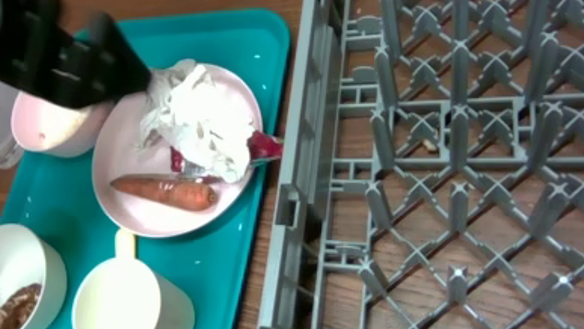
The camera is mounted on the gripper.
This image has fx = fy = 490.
<question>How far does the camera sit from the spot at (489, 61) in centimetres?</question>
<answer>40.8</answer>
<question>What's the camera depth reading for the spot at (457, 20) in centimetres?</question>
<answer>42.4</answer>
<question>Distance of the spot at (293, 320) from camera < 70 centimeters?</question>
<answer>yep</answer>
